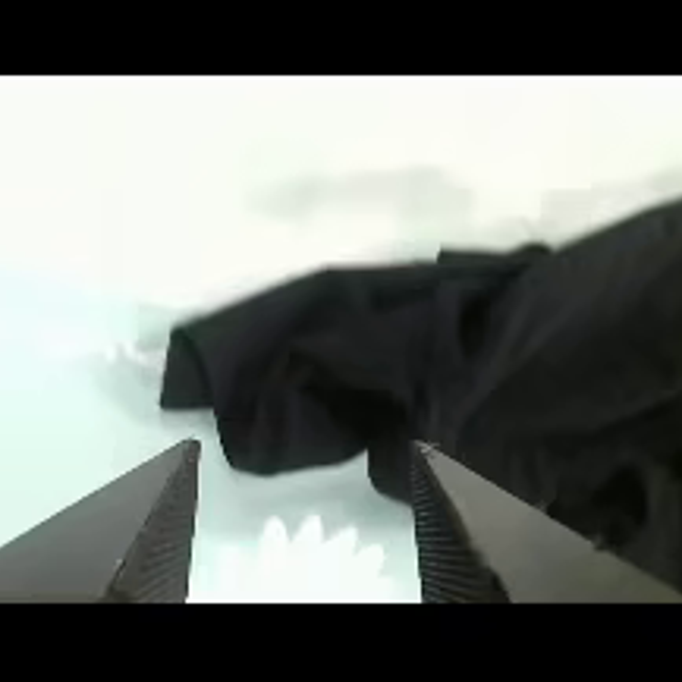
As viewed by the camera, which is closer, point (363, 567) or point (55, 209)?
point (55, 209)

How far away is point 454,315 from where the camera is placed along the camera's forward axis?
0.323 meters

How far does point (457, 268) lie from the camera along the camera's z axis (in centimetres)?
32.4

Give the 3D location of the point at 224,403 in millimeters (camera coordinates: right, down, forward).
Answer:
(-42, 23, 272)

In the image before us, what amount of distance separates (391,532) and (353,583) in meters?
0.027

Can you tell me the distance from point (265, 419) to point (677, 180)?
0.269m

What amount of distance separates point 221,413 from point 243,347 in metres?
0.025

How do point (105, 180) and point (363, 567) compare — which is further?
point (363, 567)

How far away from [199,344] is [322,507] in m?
0.094

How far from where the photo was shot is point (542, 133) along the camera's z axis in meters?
0.347

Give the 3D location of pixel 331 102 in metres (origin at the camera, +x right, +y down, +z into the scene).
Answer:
(-0.004, -0.089, 0.281)

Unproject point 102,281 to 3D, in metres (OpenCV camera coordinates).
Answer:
(-0.078, -0.019, 0.243)

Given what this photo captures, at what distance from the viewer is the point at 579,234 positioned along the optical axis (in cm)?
37.4

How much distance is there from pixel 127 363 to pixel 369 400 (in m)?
0.102

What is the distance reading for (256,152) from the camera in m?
0.267

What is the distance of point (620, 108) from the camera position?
375 mm

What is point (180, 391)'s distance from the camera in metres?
0.262

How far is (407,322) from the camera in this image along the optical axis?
313 mm

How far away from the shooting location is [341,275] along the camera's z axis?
292 mm

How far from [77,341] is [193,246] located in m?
0.051
